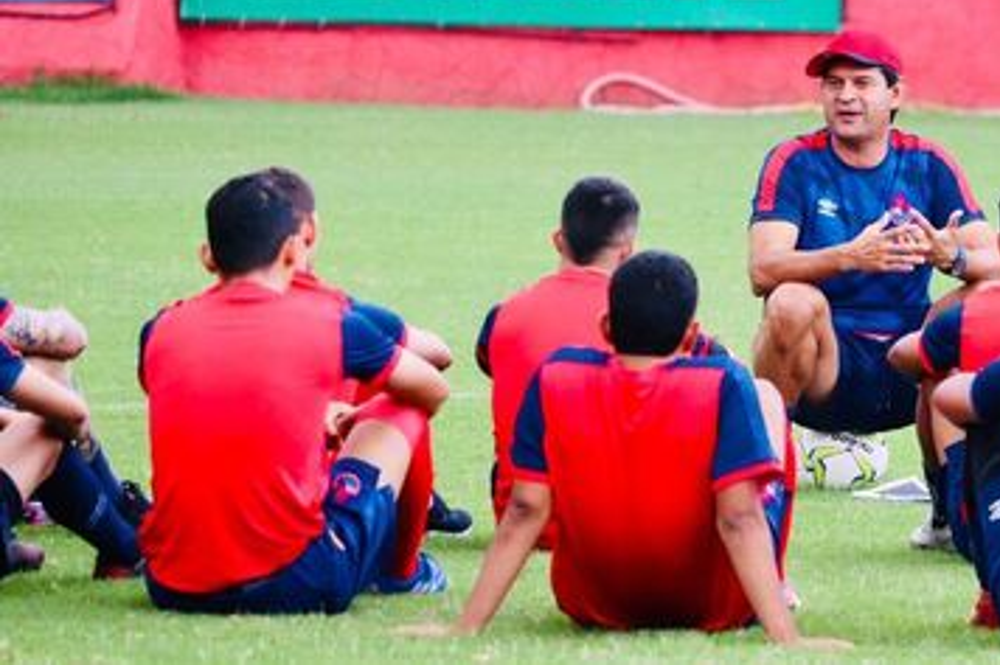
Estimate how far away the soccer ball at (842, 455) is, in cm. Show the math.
Edges: (799, 456), (888, 468)
True size ≈ 28.8 cm
Size in the image = √((888 - 799)² + (468 - 456)²) = 90 px
Focal length ≈ 6530 px
Distance = focal length × true size / size in the image = 6530 × 28.8 / 90 = 2089.6 cm
